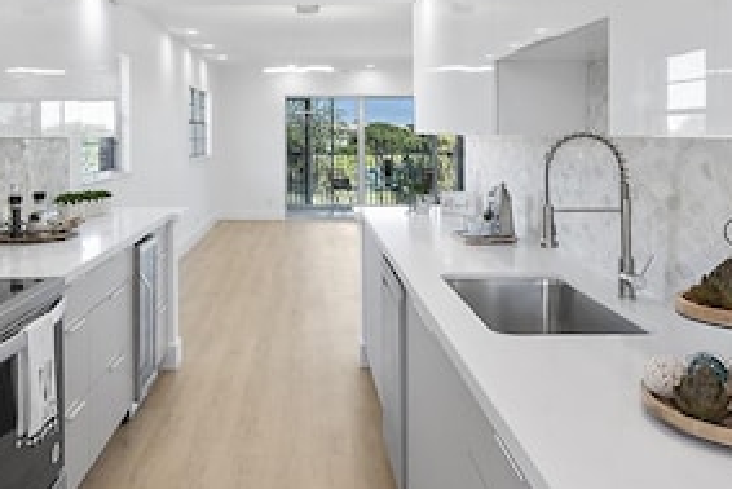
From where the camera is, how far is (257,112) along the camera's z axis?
11.2m

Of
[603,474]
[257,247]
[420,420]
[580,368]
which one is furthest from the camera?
[257,247]

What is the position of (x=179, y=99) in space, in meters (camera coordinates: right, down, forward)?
(-2.15, -1.68, 8.49)

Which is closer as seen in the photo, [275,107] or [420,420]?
[420,420]

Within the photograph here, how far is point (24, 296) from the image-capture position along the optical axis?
2170 mm

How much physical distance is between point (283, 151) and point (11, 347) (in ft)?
31.2

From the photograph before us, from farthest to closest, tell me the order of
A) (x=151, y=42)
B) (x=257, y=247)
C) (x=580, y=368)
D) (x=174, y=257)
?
(x=257, y=247)
(x=151, y=42)
(x=174, y=257)
(x=580, y=368)

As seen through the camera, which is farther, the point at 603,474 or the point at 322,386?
the point at 322,386

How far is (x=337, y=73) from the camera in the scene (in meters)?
11.0

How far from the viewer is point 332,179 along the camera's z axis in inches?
459

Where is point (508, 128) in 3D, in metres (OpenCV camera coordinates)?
(0.52, -0.44, 2.85)

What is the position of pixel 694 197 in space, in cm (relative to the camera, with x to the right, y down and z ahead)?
(83, -13, 201)

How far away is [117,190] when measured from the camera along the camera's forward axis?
606cm

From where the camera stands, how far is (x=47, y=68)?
11.0 feet

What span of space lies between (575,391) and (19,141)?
331cm

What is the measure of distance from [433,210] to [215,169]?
24.7 ft

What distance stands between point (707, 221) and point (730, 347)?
1.14 feet

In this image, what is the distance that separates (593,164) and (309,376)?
7.35 feet

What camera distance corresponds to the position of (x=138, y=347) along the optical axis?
3.68 m

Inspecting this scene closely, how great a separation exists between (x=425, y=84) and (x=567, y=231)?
1.91 m

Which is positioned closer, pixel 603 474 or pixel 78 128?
pixel 603 474

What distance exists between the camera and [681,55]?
52.9 inches

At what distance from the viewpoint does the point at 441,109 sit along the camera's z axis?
13.4 ft
